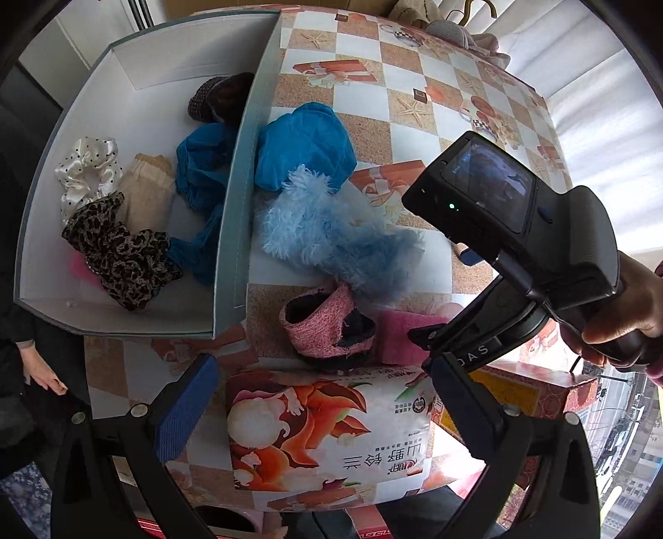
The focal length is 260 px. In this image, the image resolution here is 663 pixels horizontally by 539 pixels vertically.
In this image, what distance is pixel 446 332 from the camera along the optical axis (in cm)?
14.9

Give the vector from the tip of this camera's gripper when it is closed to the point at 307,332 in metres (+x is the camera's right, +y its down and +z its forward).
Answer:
(-0.011, -0.003, 0.033)

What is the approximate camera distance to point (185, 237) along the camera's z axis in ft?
0.65

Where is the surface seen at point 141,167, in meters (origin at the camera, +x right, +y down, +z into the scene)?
(-0.156, -0.097, 0.157)

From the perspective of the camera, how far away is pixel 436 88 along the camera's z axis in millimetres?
259

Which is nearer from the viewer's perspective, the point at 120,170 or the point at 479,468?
the point at 120,170

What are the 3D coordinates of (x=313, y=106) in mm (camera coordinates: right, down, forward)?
(-11, -154, 184)

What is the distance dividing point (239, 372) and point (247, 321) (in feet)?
0.15

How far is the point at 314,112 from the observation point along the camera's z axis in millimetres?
175

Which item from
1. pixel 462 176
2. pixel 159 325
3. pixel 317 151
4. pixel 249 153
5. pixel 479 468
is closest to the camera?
pixel 462 176

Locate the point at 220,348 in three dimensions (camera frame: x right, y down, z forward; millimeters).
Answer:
(-91, 57, 204)

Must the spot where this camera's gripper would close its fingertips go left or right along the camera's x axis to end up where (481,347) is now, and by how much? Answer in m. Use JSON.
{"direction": "right", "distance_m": 0.085}

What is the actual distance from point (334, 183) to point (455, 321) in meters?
0.14

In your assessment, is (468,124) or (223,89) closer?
(223,89)

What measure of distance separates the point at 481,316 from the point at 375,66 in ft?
1.09

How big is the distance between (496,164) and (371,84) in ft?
0.74

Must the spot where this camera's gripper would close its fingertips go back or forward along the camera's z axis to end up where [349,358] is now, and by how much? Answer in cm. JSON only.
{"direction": "forward", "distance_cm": 5.1}

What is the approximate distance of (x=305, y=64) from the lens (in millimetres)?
231

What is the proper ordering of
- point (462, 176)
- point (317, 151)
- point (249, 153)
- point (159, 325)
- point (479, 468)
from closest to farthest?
point (462, 176)
point (159, 325)
point (249, 153)
point (317, 151)
point (479, 468)

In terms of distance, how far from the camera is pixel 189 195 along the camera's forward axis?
18.5 centimetres

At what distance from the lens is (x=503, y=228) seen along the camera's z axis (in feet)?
0.28

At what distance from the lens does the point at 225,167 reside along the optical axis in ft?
0.67

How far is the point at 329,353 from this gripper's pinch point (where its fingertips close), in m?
0.04

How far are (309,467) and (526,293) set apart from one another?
170mm

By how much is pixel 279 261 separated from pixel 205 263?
64 millimetres

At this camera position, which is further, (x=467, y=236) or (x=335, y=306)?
(x=335, y=306)

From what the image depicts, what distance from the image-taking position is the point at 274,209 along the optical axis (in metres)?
0.18
